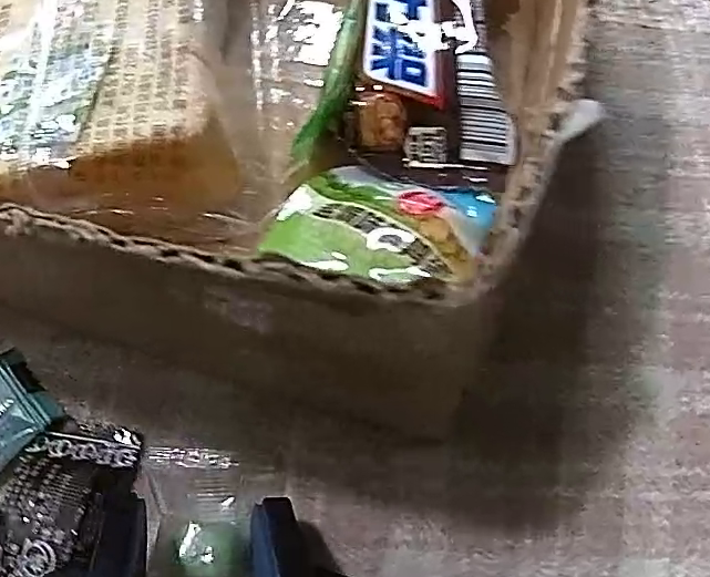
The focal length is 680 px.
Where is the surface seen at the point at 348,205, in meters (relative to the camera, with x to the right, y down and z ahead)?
(-0.001, -0.015, 0.127)

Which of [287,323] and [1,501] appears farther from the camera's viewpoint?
[1,501]

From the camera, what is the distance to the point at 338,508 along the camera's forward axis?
127mm

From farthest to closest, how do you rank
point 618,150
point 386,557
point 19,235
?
point 618,150
point 386,557
point 19,235

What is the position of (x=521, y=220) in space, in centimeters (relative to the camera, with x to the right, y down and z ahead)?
(2.0, -0.8, 7.8)

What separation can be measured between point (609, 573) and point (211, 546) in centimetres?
7.7

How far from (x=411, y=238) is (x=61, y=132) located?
73 millimetres

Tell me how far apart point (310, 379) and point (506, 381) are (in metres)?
0.045

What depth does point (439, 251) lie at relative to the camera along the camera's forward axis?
11.7cm

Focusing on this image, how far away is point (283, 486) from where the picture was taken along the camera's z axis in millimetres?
129

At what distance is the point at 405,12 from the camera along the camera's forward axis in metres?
0.147

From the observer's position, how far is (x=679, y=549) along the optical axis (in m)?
0.117

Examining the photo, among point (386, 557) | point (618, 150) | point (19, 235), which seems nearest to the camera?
point (19, 235)

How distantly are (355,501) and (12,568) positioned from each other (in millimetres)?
71

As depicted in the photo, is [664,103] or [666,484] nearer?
[666,484]

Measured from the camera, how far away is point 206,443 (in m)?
0.134

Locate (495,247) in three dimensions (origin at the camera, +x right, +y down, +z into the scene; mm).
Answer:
(16, -5, 77)

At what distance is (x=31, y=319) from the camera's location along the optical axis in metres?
0.151

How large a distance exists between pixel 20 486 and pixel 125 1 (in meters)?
0.112

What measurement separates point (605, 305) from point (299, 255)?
6.9 cm

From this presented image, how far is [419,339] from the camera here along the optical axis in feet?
0.278

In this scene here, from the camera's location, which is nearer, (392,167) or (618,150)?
(392,167)

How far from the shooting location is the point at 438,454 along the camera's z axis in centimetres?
13.0
